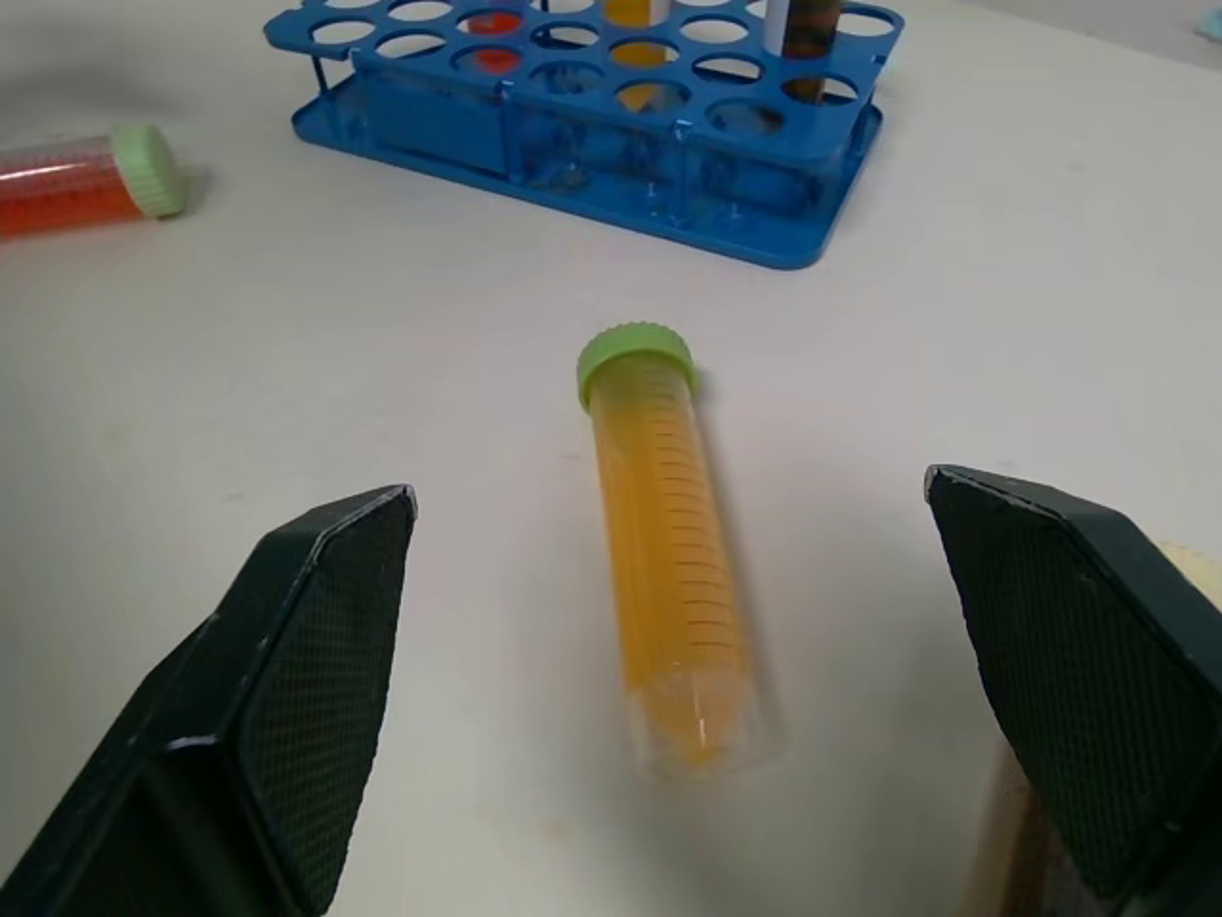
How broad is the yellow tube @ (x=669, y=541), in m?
0.028 metres
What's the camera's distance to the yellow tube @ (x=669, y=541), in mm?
175 millimetres
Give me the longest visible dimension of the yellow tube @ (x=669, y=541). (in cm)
11.5 centimetres
